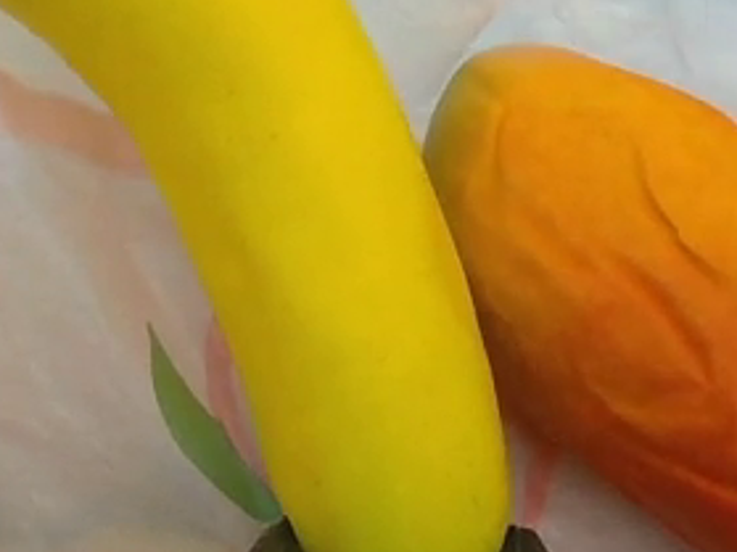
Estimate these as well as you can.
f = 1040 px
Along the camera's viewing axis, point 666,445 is 5.4 inches out.
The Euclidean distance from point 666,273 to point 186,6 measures 2.7 inches.
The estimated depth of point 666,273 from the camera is 5.5 inches.
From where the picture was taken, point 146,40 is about 4.6 inches away.
